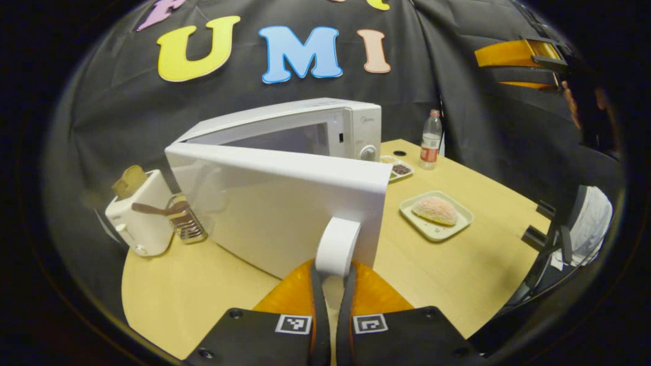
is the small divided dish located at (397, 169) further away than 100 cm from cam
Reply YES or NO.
NO
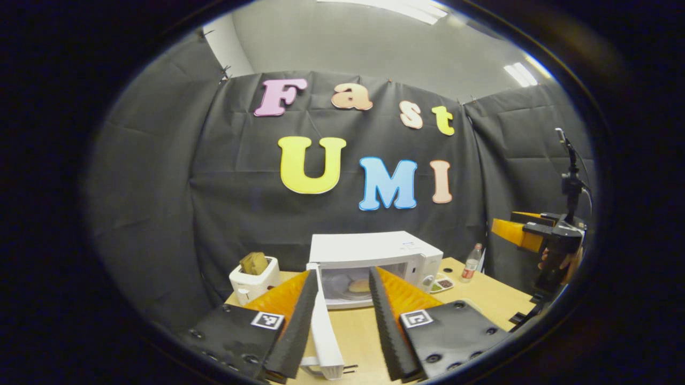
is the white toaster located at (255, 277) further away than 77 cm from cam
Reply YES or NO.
NO
